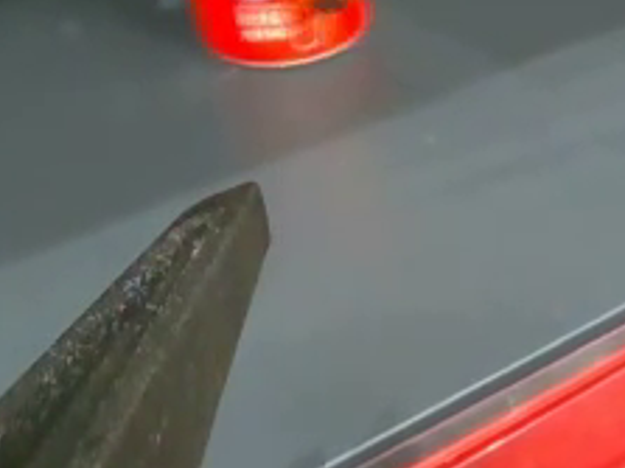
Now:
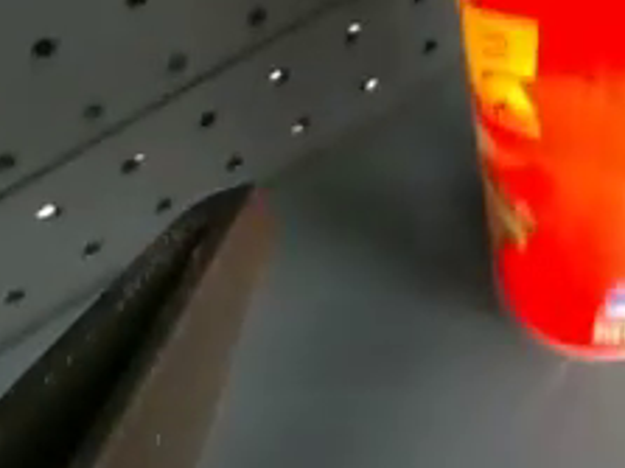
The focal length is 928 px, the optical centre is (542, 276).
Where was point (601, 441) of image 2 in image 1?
[246, 110]
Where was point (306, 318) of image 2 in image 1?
[60, 47]
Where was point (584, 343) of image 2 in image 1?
[241, 43]
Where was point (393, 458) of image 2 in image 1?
[88, 114]
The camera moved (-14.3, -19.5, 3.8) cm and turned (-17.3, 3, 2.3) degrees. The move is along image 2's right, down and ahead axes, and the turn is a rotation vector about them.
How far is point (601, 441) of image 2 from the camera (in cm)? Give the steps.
Same point in image 1: (246, 110)
Lens distortion: small
Corrected for the turn = (246, 110) rotated by (17.3, -3, -2.3) degrees = (142, -197)
Disparity in y = -197 - 441 = -638 px
Pixels from centre = -197 - 276 = -473 px
Depth = (focal length · move down - pixels from centre · move ahead) / disparity = (928 · (-19.5) - (-473) · 3.8) / (-638) = (-18096 - (-1797.4)) / (-638) = -16298.6 / (-638) = 25.5 cm
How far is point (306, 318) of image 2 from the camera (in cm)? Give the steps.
Same point in image 1: (60, 47)
Lens distortion: small
Corrected for the turn = (60, 47) rotated by (17.3, -3, -2.3) degrees = (-91, -273)
Disparity in y = -273 - 318 = -591 px
Pixels from centre = -273 - 276 = -549 px
Depth = (focal length · move down - pixels from centre · move ahead) / disparity = (928 · (-19.5) - (-549) · 3.8) / (-591) = (-18096 - (-2086.2)) / (-591) = -16009.8 / (-591) = 27.1 cm
